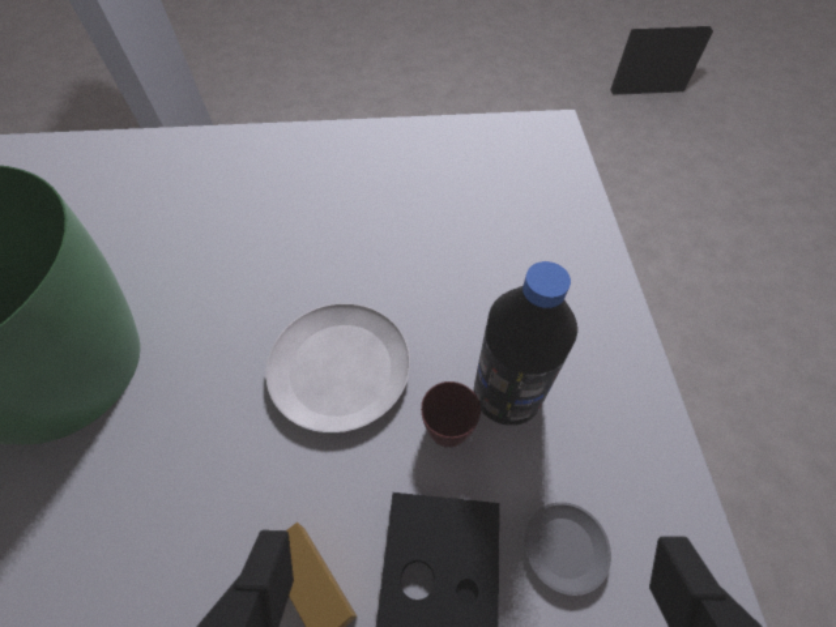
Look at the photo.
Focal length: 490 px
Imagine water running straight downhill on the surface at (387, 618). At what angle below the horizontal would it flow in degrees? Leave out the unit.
0
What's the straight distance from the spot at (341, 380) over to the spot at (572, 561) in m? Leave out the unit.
0.263
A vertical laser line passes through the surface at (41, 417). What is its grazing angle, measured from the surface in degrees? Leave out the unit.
11
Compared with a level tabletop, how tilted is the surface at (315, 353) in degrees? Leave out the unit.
0
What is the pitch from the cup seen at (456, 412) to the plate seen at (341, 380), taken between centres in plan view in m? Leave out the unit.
0.126
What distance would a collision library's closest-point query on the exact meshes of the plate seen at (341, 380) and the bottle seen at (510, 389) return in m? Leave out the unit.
0.065
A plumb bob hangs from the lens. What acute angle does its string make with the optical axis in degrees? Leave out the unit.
33
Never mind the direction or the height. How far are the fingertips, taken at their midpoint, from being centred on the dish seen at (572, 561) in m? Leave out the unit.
0.115
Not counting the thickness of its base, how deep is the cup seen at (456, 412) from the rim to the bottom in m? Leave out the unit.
0.043
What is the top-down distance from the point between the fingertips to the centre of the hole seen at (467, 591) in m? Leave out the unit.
0.024
